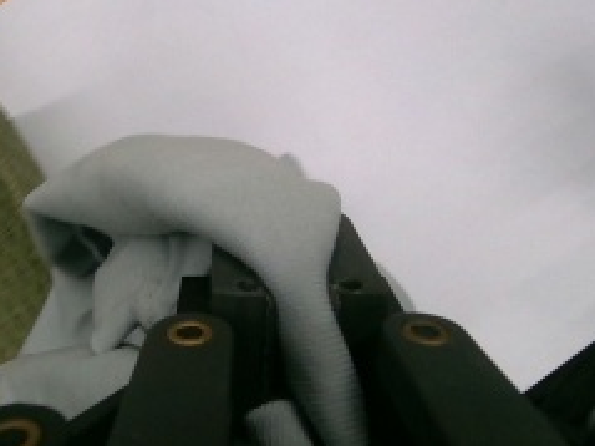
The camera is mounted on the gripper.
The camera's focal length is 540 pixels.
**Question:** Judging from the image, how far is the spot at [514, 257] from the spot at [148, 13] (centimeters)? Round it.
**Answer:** 37cm.

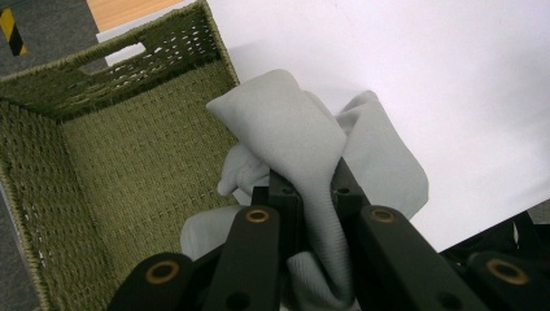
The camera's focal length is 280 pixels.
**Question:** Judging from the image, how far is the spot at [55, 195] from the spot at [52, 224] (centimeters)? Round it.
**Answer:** 4cm.

